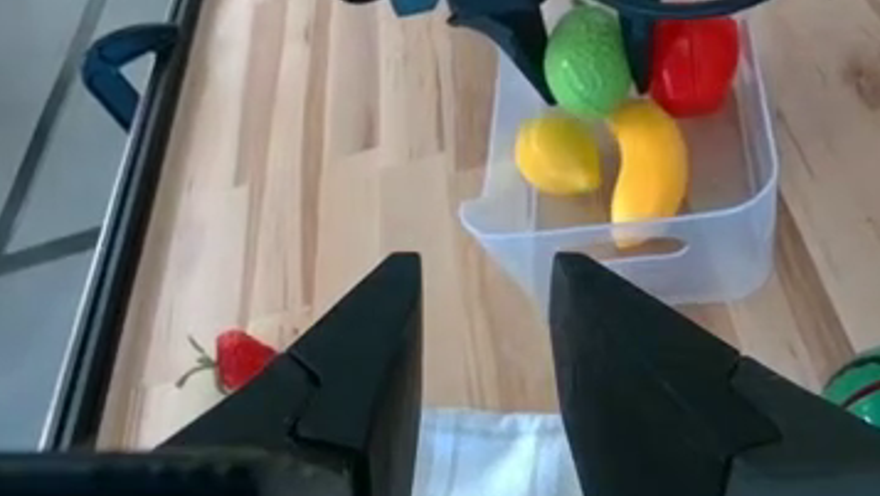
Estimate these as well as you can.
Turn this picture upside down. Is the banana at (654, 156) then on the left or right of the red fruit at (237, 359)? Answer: left
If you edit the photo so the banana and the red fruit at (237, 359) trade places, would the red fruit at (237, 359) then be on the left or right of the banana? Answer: right
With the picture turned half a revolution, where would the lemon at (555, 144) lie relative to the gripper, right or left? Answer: left
